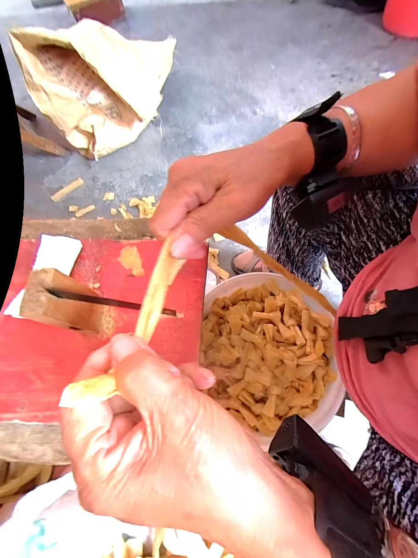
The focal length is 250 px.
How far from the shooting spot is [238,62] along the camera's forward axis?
1130mm

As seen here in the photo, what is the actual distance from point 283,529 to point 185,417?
0.216 ft

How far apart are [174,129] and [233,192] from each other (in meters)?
1.005

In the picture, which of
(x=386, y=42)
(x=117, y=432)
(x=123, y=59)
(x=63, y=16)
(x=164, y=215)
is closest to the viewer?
(x=117, y=432)

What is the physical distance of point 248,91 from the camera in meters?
1.035

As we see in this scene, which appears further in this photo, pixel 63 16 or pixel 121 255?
pixel 63 16

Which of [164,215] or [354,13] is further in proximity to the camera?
[354,13]

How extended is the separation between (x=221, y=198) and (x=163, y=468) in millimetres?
150

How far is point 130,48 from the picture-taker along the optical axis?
35.72 inches

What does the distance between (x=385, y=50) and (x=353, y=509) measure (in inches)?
71.87

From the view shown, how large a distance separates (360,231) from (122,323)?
11.83 inches

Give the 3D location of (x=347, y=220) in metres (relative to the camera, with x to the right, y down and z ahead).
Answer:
(0.180, -0.076, 0.314)

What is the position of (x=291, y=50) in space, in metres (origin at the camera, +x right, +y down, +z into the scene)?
(0.408, -1.127, 1.178)

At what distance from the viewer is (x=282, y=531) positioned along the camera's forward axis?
11.7cm

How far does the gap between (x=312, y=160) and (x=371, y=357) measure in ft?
0.679

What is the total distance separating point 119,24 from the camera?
4.247 ft

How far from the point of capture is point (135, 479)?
117 millimetres

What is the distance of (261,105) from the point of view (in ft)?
3.262

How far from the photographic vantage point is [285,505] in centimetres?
12.3

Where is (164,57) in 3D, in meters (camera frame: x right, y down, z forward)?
(-0.176, -0.885, 0.988)

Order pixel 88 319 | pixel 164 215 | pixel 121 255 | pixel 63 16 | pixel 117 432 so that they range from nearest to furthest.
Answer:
pixel 117 432, pixel 164 215, pixel 88 319, pixel 121 255, pixel 63 16

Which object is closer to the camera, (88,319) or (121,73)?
(88,319)

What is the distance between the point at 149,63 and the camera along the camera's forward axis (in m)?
0.958
